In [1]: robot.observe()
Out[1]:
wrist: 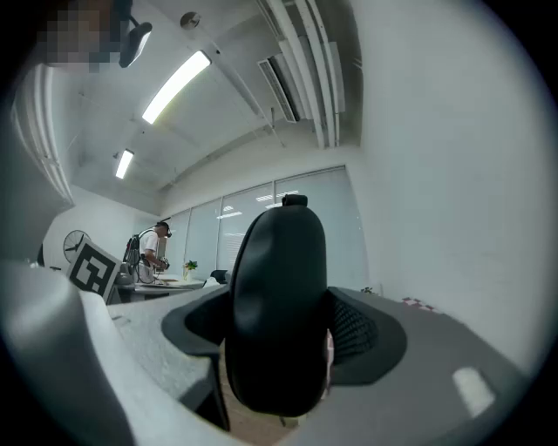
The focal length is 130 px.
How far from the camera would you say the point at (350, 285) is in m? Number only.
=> 1.26
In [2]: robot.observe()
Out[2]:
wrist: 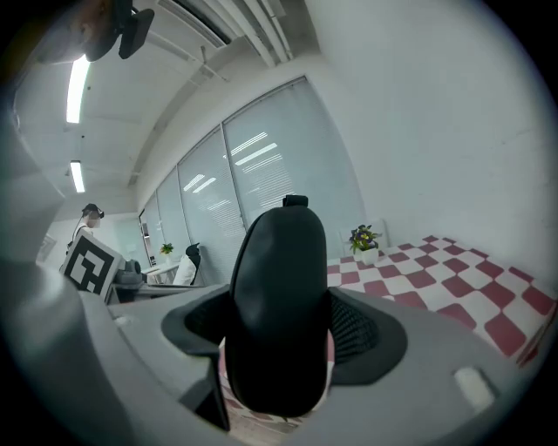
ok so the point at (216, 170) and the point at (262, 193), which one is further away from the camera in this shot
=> point at (216, 170)
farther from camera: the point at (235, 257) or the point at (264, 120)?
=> point at (235, 257)
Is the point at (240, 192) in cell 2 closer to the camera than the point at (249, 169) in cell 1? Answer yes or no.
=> yes
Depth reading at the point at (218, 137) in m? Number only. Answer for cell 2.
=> 1.33
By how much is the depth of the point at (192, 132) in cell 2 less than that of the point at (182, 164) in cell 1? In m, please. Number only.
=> 1.13
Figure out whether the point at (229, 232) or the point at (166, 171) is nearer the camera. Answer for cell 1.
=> point at (229, 232)
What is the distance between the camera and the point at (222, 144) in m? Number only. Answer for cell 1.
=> 2.28
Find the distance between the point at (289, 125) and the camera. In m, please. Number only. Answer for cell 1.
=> 2.18
